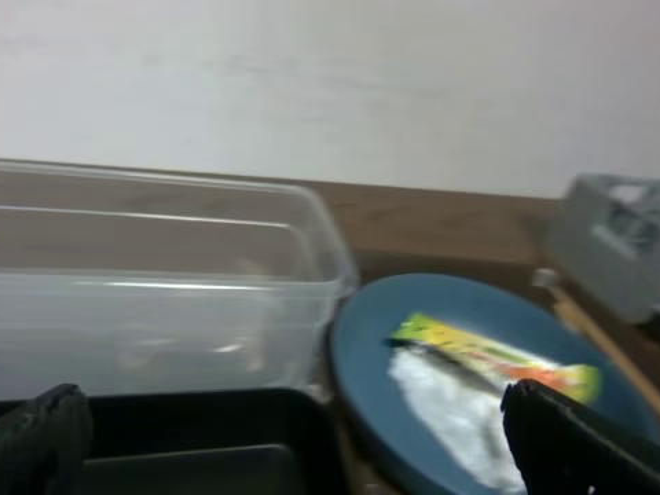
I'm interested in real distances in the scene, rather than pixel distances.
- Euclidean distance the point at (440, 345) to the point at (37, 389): 26.7 cm
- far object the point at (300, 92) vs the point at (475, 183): the point at (475, 183)
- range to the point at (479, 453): 27.9 cm
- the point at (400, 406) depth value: 31.1 cm
